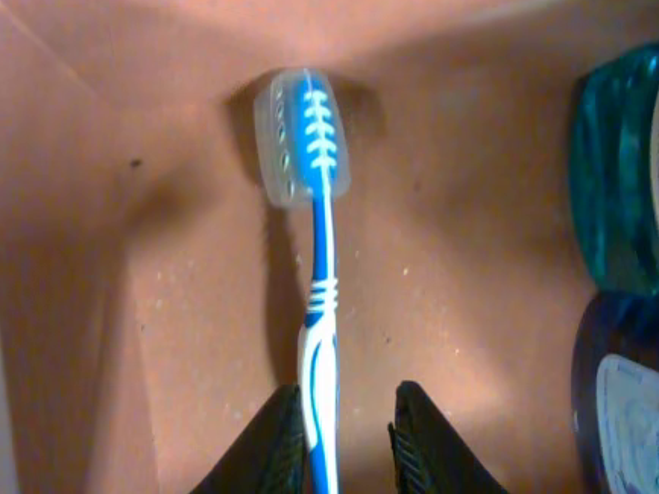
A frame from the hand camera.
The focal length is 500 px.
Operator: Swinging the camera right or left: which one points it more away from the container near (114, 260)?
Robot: right
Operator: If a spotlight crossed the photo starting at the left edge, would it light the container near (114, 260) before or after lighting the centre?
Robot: before
